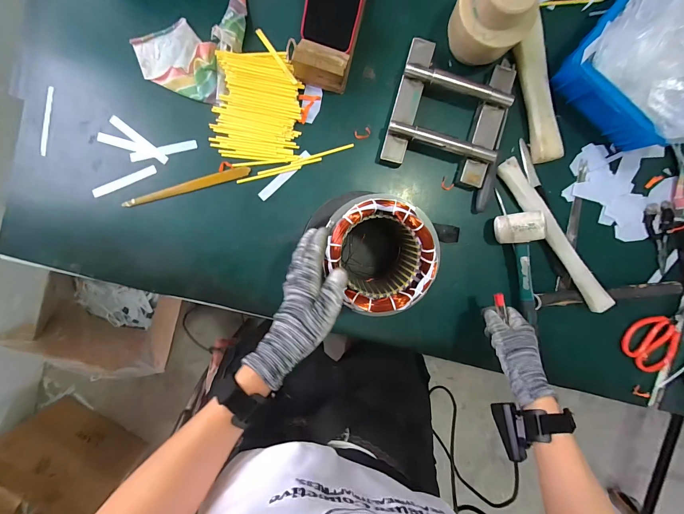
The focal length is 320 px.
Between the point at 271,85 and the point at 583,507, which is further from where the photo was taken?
the point at 271,85

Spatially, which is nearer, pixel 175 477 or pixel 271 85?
pixel 175 477

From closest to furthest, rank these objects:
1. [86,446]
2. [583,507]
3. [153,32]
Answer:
[583,507] < [153,32] < [86,446]

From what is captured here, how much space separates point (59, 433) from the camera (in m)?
1.10

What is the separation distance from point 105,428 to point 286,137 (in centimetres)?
134.0

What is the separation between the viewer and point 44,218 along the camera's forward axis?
0.52 meters

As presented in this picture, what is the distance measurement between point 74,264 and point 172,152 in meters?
0.25

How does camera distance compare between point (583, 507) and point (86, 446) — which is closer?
point (583, 507)

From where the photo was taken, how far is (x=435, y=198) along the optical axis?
548 mm

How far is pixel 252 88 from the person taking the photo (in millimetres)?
519

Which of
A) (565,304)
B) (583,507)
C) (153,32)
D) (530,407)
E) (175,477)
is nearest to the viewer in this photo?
(175,477)

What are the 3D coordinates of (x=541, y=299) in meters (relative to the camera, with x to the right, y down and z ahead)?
(0.342, 0.073, 0.546)

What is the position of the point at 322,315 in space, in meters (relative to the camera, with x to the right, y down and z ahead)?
(-0.021, 0.063, 0.340)

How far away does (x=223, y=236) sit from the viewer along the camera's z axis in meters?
0.54

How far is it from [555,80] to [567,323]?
41.7cm

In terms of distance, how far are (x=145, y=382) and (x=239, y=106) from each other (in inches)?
44.01

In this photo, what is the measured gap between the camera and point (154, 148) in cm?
52.6

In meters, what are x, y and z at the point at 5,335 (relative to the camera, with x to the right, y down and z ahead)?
(-0.852, 0.197, 0.807)

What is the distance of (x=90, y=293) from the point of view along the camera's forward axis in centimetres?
106.0

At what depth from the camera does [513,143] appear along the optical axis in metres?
0.54

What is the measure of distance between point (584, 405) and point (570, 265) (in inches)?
50.79

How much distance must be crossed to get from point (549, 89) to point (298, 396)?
1.993ft

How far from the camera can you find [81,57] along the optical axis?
20.29 inches
